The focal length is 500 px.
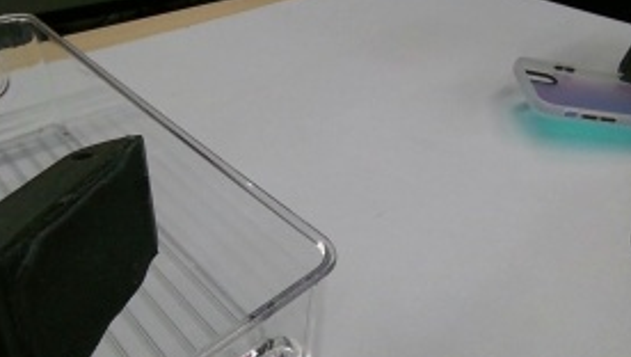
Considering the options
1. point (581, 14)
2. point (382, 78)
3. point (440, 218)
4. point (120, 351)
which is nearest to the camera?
point (120, 351)

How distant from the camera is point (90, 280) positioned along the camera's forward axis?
0.245ft

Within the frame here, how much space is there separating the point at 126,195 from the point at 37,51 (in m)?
0.26

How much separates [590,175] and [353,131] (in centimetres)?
15.7

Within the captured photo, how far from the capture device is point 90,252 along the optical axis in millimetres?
74

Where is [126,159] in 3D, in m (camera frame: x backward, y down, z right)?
(-0.086, -0.003, -0.031)

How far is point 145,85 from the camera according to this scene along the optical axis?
0.38 meters

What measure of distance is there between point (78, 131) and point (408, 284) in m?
0.23

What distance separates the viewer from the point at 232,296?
227mm

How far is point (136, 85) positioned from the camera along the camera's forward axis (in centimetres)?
38.1

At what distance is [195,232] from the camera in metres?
0.26

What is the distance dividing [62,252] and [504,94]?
0.38m

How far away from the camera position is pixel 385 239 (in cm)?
25.6

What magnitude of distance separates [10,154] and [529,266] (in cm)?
29.8

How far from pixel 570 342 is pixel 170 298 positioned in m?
0.17

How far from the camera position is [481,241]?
25.4cm

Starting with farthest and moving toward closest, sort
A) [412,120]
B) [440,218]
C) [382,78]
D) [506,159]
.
[382,78], [412,120], [506,159], [440,218]

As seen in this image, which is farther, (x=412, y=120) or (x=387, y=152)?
(x=412, y=120)

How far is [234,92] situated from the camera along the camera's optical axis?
1.236 ft

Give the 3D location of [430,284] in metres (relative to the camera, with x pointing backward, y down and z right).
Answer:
(-0.232, 0.050, 0.055)

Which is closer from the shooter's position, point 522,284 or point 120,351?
point 120,351

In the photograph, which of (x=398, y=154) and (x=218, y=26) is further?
(x=218, y=26)

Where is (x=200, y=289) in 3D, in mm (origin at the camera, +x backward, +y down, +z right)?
(-229, 49, -51)
